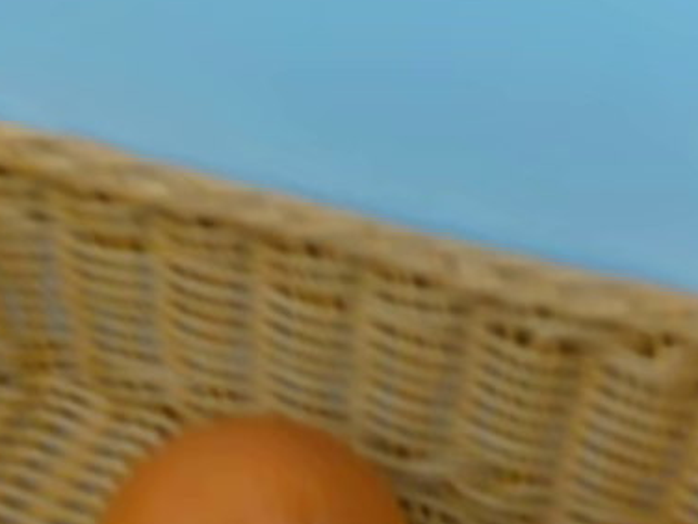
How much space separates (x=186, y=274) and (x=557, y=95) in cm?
10.6

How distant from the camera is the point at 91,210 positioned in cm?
29.3

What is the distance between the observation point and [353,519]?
283mm

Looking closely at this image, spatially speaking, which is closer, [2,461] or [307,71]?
[307,71]

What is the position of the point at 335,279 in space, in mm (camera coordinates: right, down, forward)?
(-3, 4, 276)

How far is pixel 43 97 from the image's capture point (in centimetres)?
32.6

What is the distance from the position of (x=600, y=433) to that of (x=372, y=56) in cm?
10.9

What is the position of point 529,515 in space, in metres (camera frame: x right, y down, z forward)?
(0.051, 0.071, 0.312)

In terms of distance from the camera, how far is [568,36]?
252 millimetres

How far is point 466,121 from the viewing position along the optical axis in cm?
27.4

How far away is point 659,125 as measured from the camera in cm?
25.7

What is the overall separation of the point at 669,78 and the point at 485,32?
0.042 meters

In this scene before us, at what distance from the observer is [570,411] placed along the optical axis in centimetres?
27.7

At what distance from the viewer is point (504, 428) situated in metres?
0.291

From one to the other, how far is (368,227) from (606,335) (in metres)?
0.060

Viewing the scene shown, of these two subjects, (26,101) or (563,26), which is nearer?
(563,26)

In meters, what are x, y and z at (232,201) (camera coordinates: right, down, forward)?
(-0.028, -0.014, 0.270)

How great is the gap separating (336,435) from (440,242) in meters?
0.077

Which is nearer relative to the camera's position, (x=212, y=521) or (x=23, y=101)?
(x=212, y=521)

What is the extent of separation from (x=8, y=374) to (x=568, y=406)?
0.180 meters

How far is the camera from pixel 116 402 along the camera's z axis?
0.348 meters
